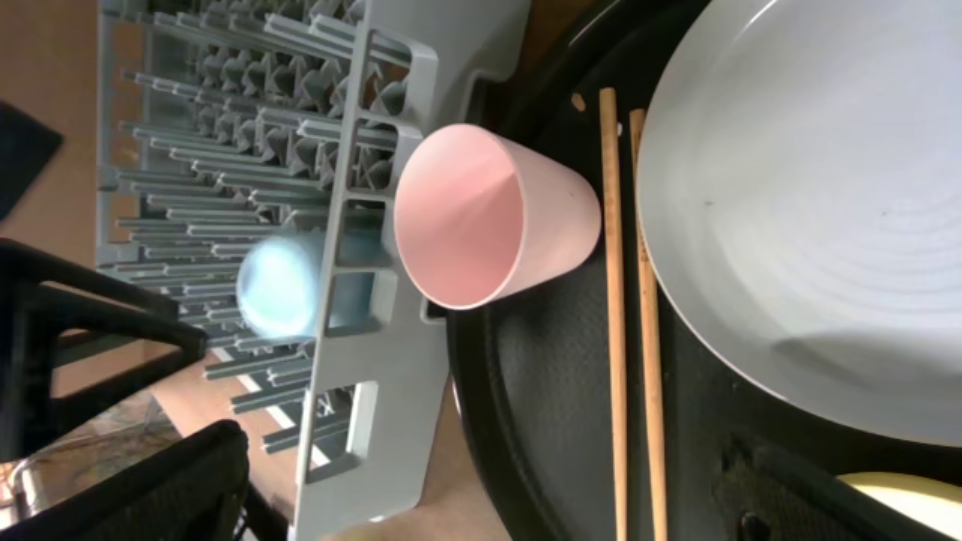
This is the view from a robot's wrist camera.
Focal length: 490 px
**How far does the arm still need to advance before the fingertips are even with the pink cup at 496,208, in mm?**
around 168 mm

